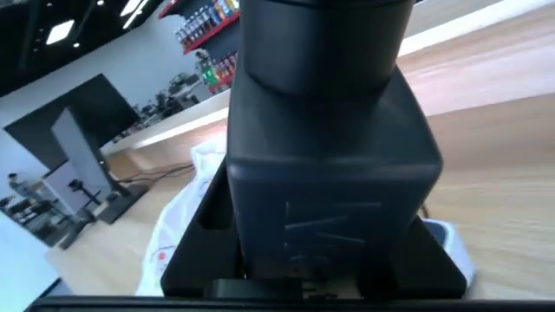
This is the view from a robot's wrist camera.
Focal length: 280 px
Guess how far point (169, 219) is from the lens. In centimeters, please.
43.9 centimeters.
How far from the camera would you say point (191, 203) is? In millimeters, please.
466 millimeters.
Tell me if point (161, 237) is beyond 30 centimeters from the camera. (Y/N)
Y.
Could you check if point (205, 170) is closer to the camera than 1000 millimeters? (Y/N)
Y.
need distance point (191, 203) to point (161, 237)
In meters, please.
0.070 meters.
